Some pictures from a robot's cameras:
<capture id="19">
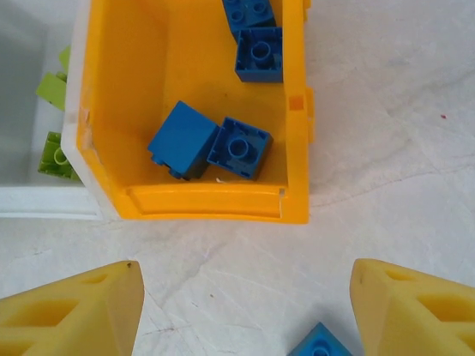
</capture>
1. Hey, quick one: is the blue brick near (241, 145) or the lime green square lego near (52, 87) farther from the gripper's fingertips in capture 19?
the lime green square lego
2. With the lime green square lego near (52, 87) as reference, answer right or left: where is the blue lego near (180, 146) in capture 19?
right
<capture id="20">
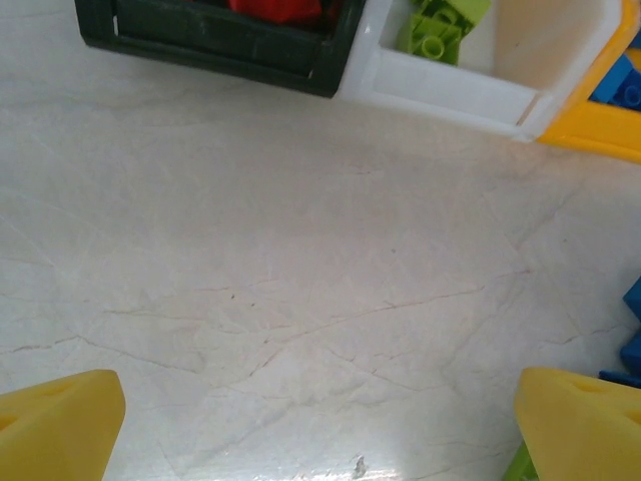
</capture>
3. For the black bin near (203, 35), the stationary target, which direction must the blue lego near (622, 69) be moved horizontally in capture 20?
left
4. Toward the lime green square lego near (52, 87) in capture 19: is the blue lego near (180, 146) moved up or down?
up
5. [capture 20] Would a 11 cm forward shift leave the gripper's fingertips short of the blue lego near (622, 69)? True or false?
true
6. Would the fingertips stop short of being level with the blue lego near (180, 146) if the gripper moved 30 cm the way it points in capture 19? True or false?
false
